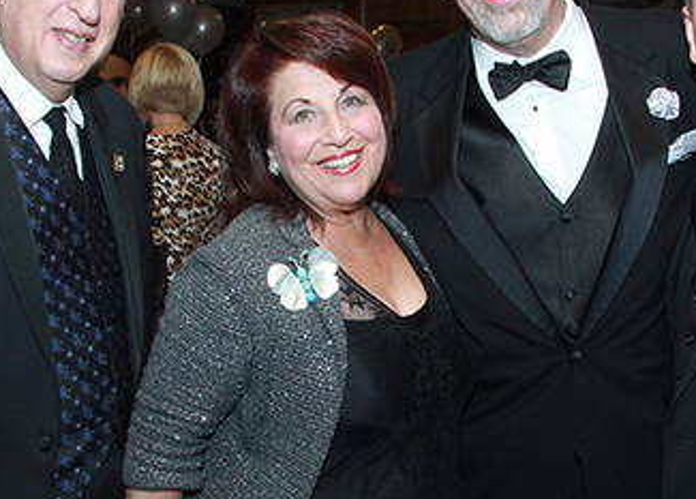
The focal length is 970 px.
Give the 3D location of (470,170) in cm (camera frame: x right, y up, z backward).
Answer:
(25, 16, -196)

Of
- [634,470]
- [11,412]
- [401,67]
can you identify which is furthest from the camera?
[401,67]

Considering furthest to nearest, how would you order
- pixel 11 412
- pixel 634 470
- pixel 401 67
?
pixel 401 67 → pixel 634 470 → pixel 11 412

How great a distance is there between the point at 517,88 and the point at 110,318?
92 cm

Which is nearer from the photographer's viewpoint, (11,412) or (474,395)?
(11,412)

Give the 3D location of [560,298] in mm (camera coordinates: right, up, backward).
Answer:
(411, -96, -1871)

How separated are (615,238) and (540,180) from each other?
0.19 meters

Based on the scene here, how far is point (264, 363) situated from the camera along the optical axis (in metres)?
1.62

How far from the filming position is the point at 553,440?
6.12 feet

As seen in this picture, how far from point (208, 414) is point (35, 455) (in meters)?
0.29

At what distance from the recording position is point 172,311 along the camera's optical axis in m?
1.61

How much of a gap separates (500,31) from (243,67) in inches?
21.4

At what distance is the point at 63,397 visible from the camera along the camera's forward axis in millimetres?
1634

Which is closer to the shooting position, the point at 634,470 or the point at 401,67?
the point at 634,470

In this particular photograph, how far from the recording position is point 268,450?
1634mm

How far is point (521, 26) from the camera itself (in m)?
1.95

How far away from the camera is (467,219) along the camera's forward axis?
1.89 meters

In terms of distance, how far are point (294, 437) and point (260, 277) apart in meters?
0.27

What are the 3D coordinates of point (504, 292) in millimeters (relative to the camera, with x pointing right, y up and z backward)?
(302, -83, -1865)

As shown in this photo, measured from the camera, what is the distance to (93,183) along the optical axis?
1826mm

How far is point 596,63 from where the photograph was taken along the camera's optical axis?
204 centimetres

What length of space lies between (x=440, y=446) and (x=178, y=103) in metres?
3.13
